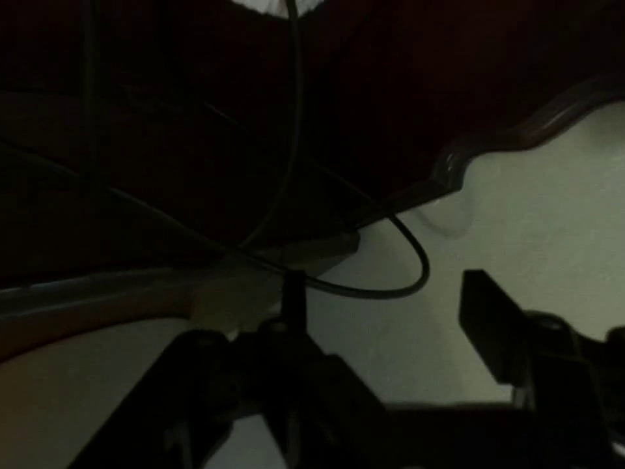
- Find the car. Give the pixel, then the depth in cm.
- not in this picture
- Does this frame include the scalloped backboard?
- yes
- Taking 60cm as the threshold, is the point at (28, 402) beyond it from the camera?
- no
